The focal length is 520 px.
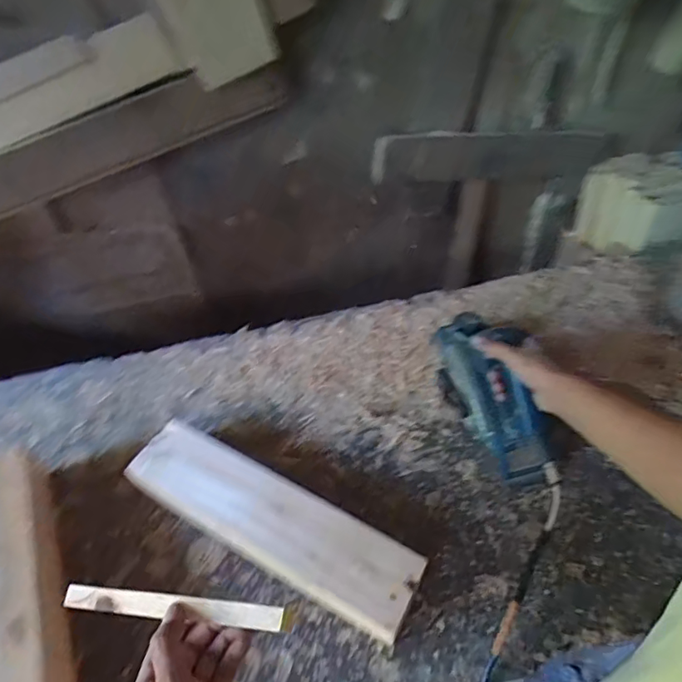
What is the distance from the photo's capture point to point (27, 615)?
56.5 cm

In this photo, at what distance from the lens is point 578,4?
2.555 feet

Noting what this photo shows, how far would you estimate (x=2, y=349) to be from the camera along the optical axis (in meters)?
1.255

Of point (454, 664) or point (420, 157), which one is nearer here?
point (454, 664)

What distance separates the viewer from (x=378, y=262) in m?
1.302

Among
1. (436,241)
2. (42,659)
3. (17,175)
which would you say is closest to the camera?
(42,659)

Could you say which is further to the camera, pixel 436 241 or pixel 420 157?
pixel 436 241

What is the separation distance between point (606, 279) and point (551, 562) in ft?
1.890

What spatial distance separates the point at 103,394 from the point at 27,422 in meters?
0.122

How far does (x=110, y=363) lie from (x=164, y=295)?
427 mm

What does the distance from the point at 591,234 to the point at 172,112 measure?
3.302 ft

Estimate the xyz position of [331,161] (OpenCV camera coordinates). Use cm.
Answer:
(-1.9, -36.0, 104.5)

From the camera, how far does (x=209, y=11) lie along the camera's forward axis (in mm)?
779

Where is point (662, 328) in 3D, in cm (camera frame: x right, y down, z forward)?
(56.7, -2.3, 91.8)

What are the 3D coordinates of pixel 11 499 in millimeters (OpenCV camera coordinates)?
(-407, 196, 643)

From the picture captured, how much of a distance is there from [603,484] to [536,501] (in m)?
0.104

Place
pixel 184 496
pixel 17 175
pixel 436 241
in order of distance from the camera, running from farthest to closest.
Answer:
pixel 436 241, pixel 17 175, pixel 184 496

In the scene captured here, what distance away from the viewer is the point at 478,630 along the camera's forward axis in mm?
607

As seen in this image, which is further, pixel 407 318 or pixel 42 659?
pixel 407 318

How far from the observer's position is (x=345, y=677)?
579 mm

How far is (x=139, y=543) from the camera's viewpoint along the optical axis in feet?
2.235

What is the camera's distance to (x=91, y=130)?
2.952 ft

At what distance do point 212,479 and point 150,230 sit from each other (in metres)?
0.647
